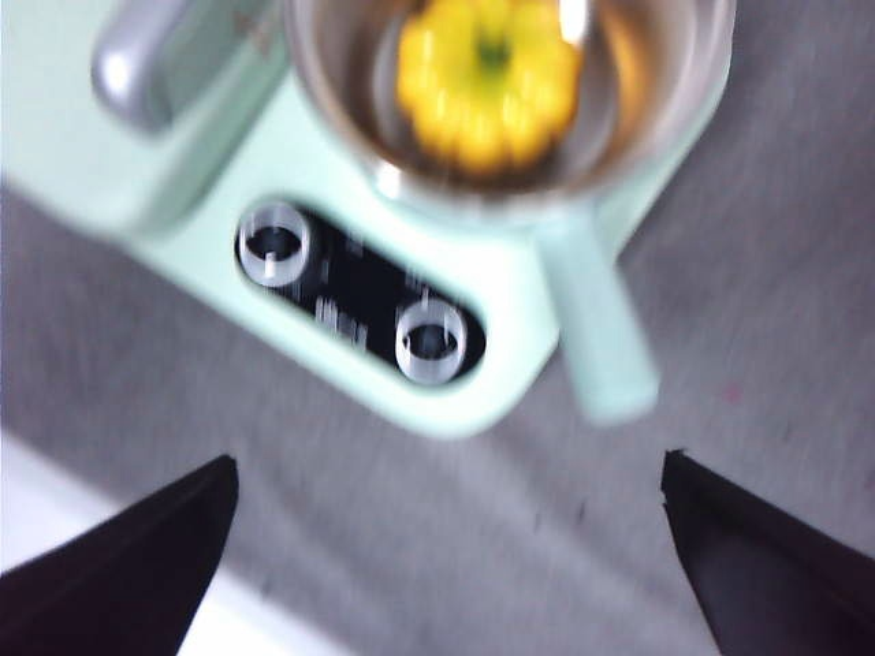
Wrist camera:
Q: What left/right and up/down correction puts the yellow pumpkin at (490, 79) dead ahead of the jaws?
A: 16 millimeters to the right and 75 millimeters up.
Q: How far does the TCP still need to travel forward to reach the level of the yellow pumpkin at (490, 79)?
A: Roughly 157 millimeters ahead of the tips.
